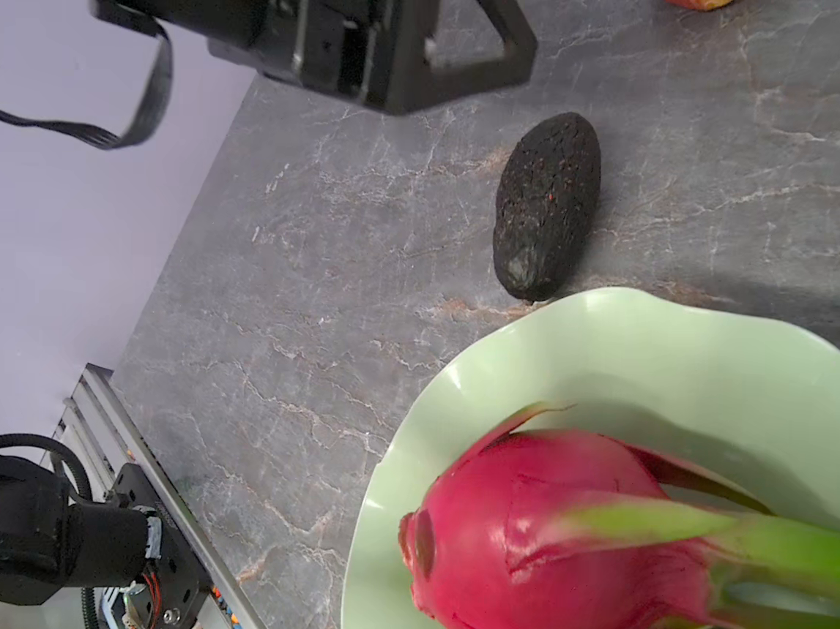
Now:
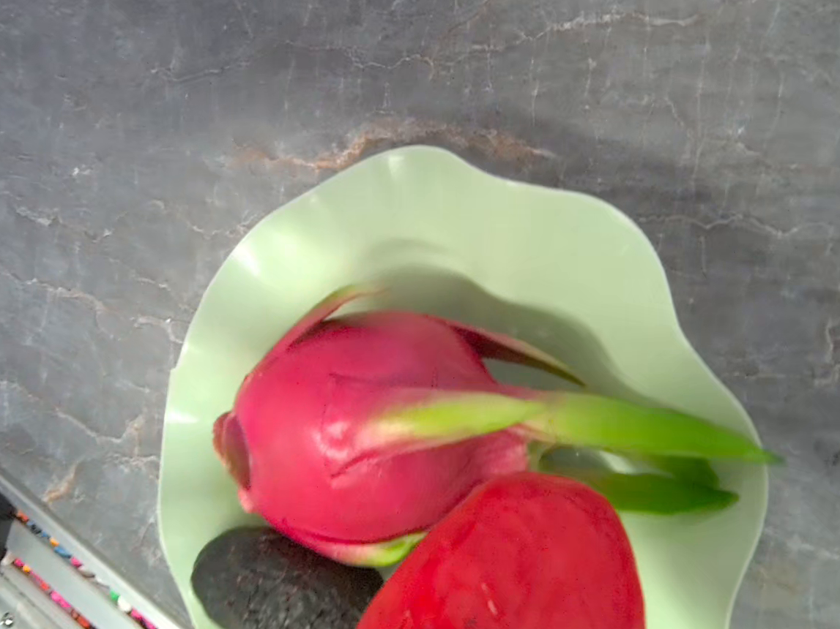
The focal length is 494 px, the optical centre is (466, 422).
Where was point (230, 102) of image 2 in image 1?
[444, 270]
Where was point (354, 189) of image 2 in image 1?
[551, 322]
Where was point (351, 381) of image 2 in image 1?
[542, 475]
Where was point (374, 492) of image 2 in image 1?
[549, 594]
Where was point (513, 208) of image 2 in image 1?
[702, 335]
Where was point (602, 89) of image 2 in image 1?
[783, 246]
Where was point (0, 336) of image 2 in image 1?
[239, 440]
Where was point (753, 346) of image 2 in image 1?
out of view
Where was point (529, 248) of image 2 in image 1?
[717, 372]
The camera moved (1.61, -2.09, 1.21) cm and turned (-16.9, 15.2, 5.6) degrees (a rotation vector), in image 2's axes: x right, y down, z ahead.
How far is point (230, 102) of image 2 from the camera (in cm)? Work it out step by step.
Same point in image 1: (444, 270)
Lens distortion: small, but non-square pixels can throw off triangulation
Estimated depth ≈ 26.5 cm
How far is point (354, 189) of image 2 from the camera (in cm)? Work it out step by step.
Same point in image 1: (551, 322)
Lens distortion: small, but non-square pixels can throw off triangulation
Estimated depth ≈ 17.8 cm
